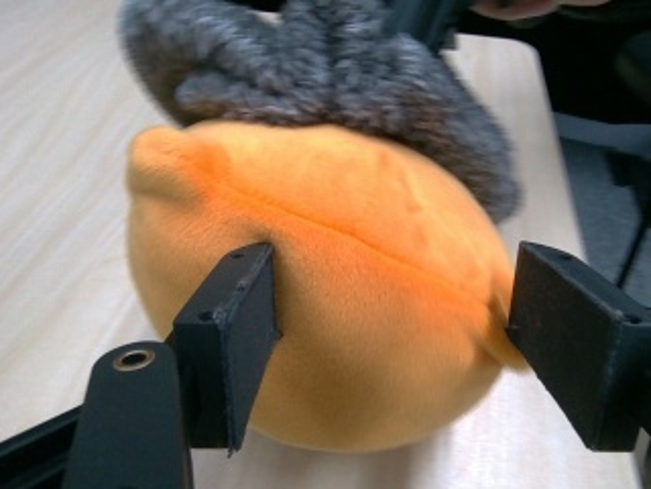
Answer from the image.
Has the plush at (373, 253) got more than 20 cm of space between it and the camera?
[A] No [B] Yes
A
Distance from point (131, 371) to the plush at (373, 253)?
[A] 11.0 cm [B] 19.5 cm [C] 6.2 cm [D] 34.5 cm
C
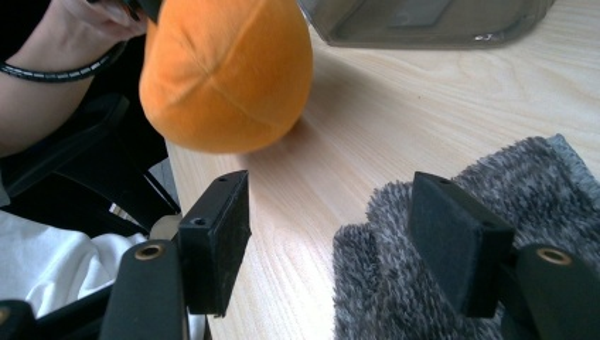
Has point (457, 87) got more than 38 cm of space between it and the camera?
[A] No [B] Yes
A
Distance from point (457, 87) to the grey fuzzy cloth at (389, 255)?
[A] 6.9 cm [B] 14.2 cm
B
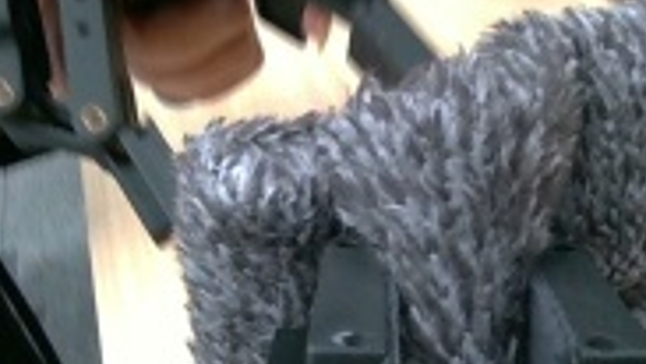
Has point (97, 51) got more than 30 cm of space between it and the camera?
[A] Yes [B] No
B
Distance from point (298, 83) to point (97, 51)?
[A] 10.5 cm [B] 22.3 cm [C] 4.9 cm
B
